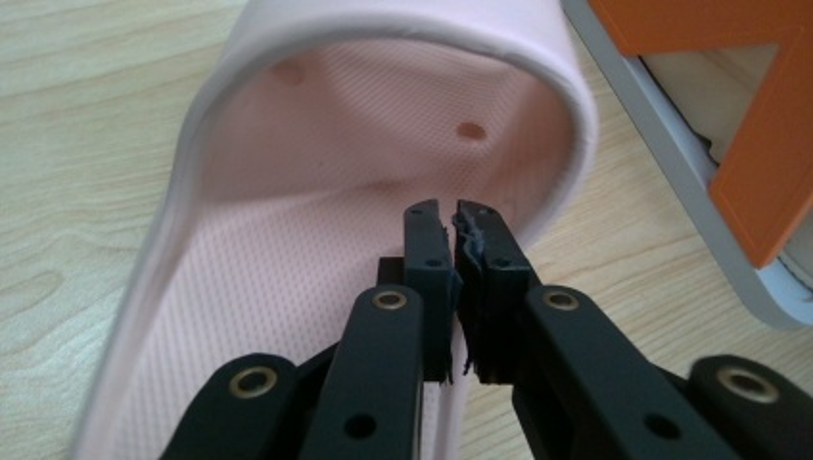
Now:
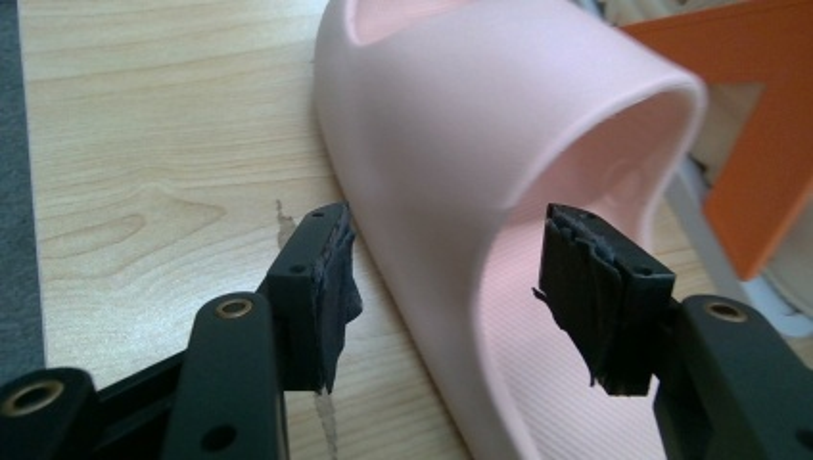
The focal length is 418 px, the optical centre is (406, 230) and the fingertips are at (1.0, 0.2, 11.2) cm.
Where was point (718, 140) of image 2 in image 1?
[723, 112]
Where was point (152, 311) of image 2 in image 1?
[79, 387]
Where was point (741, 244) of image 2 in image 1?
[755, 227]
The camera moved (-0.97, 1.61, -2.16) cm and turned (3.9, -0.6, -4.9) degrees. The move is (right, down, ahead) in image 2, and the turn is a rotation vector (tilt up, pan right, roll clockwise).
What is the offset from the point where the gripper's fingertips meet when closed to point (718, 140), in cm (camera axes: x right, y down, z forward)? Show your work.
In image 1: (723, 112)
Lens distortion: small
Without the rotation = (723, 112) rotated by (-3.9, 0.6, 4.9) degrees = (733, 169)
Parallax in y = 169 - 140 = 29 px
Pixels from centre = 169 - 230 = -61 px
Depth = (focal length * move down - pixels from centre * move ahead) / parallax = (418 * 1.61 - (-61) * (-2.16)) / 29 = (672.98 - 131.76) / 29 = 541.22 / 29 = 18.7 cm
Right of the camera ~ 14.1 cm
Down from the camera ~ -4.1 cm
Offset = (right, down, depth) - fingertips = (14.1, -4.1, 18.7) - (1.0, 0.2, 11.2) = (13.1, -4.3, 7.5) cm
Between the fingers? no
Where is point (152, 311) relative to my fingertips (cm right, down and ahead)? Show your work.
In image 1: (79, 387)
Lens distortion: small
Without the rotation = (79, 387) rotated by (-3.9, 0.6, 4.9) degrees = (64, 390)
Parallax in x = 64 - 152 = -88 px
Pixels from centre = 64 - 406 = -342 px
Depth = (focal length * move right - pixels from centre * move ahead) / parallax = (418 * (-0.97) - (-342) * (-2.16)) / (-88) = (-405.46 - 738.72) / (-88) = -1144.18 / (-88) = 13.0 cm
Right of the camera = (x - centre x) * depth / focal length = (152 - 406) * 13.0 / 418 = -7.9 cm
Down from the camera = (y - centre y) * depth / focal length = (311 - 230) * 13.0 / 418 = 2.5 cm
Offset = (right, down, depth) - fingertips = (-7.9, 2.5, 13.0) - (1.0, 0.2, 11.2) = (-8.9, 2.3, 1.8) cm
Between the fingers? no
